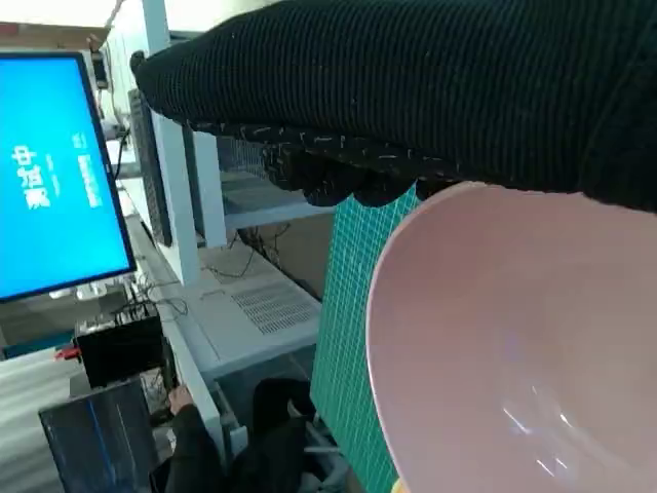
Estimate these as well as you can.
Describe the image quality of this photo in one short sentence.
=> The photo is somewhat soft and grainy, with a bright, washed-out patch at the top left.
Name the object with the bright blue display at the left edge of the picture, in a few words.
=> A computer monitor
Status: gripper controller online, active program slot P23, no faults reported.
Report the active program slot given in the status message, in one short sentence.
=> The active program slot is P23.
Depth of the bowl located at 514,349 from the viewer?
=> 18.2 centimetres
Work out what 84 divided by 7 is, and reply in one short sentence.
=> 84 divided by 7 is 12.
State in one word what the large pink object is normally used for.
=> Serving
